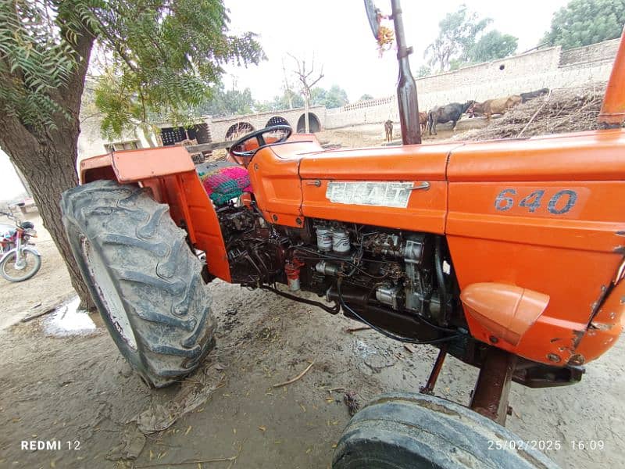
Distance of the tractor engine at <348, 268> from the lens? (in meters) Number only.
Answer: 2.11
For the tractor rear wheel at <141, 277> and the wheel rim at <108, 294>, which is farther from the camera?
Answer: wheel rim
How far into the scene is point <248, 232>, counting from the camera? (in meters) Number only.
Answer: 2.59
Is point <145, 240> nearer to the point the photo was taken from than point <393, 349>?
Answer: yes
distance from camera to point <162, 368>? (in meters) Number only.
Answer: 2.07
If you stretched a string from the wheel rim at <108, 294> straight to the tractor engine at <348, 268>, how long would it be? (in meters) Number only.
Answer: 1.52
